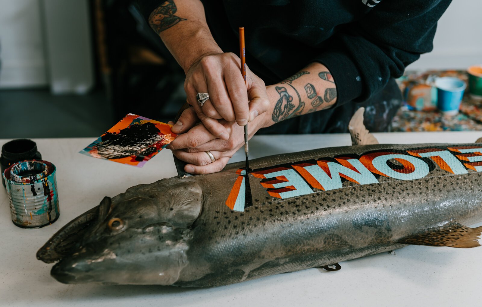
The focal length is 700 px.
[INFO] the orange paint container at [420, 97] width: 8 centimeters
[INFO] the paint-splattered metal can at [32, 193] vs the orange paint container at [420, 97] closest: The paint-splattered metal can
[INFO] width of the paint-splattered metal can at [32, 193] in scene: 7 centimeters
[INFO] est. length of the paintbrush: 19 centimeters
[INFO] farther object (the blue plastic cup | the colorful artwork card): The blue plastic cup
[INFO] the colorful artwork card vs the blue plastic cup bigger: The colorful artwork card
